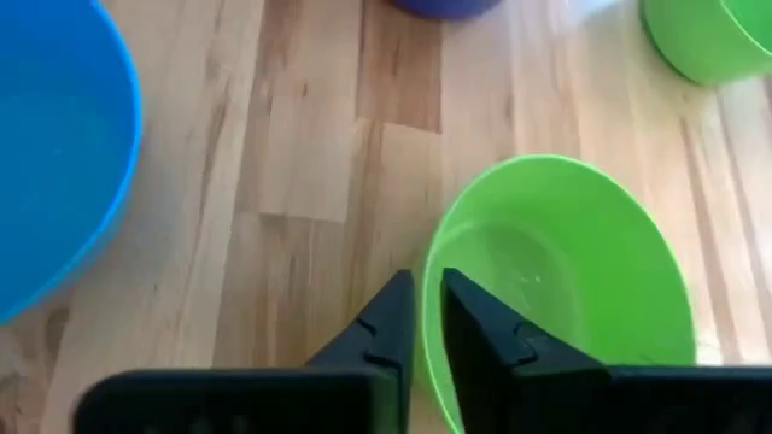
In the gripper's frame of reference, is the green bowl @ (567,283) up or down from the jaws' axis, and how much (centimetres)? 3.7 down
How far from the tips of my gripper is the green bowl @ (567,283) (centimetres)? 10.2
